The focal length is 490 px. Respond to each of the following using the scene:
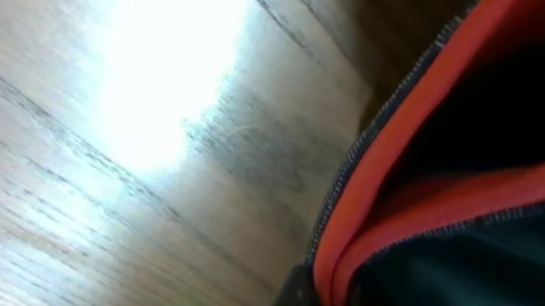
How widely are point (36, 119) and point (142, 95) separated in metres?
0.03

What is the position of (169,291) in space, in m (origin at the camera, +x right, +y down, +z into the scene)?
(-0.037, 0.051, 0.191)

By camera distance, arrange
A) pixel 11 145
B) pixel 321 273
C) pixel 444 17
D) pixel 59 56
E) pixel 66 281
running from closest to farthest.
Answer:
pixel 321 273
pixel 444 17
pixel 59 56
pixel 11 145
pixel 66 281

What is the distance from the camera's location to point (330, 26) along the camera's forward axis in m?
0.12

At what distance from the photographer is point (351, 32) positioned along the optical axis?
12.4 cm

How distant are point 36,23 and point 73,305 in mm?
115

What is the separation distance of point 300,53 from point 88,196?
0.09m

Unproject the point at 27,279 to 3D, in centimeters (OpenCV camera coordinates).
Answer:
(-8.9, 4.6, 19.5)

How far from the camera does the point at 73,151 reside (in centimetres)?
15.7

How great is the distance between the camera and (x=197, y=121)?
0.14 metres

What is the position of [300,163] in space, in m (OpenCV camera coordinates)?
(0.009, 0.003, 0.150)

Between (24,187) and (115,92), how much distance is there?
0.05 metres

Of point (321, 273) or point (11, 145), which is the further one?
point (11, 145)

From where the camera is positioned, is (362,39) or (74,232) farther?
(74,232)

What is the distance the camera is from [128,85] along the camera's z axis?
141mm

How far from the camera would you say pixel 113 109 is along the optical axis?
14.7cm

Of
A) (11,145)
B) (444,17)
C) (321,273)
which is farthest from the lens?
(11,145)

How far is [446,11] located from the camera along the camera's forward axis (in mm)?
117

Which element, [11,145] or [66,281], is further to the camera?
[66,281]

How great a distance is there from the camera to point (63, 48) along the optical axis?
0.449 feet

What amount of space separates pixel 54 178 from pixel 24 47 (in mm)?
45

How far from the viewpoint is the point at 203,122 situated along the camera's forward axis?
14.6 centimetres

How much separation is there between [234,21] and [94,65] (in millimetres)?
42
